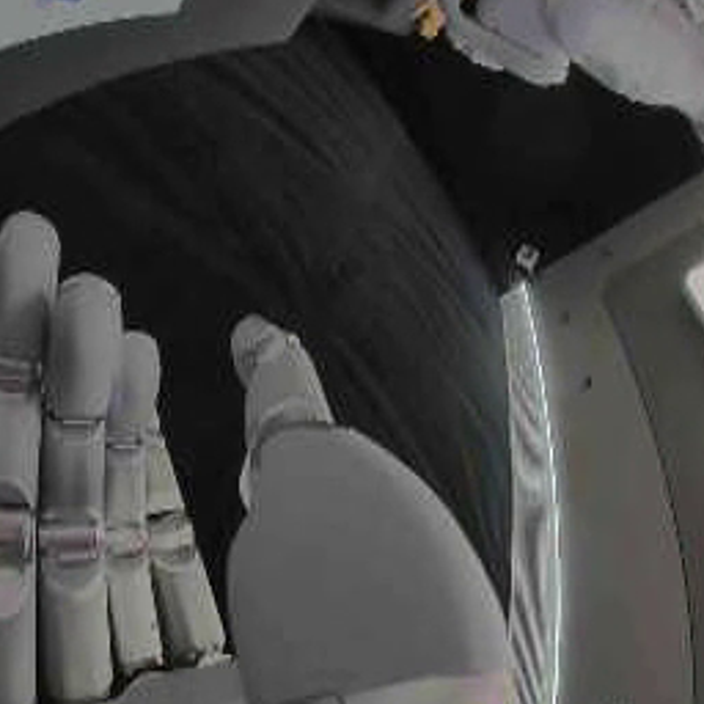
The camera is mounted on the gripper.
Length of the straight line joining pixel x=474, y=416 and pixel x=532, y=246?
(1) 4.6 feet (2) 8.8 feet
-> 1
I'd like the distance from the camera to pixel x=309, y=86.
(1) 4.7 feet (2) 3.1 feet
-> 1
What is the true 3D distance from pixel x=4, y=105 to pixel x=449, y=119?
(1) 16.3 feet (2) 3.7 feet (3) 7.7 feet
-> 3
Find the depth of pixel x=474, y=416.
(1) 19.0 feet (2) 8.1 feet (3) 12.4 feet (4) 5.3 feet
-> 4
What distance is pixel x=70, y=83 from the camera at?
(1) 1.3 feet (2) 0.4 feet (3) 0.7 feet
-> 3
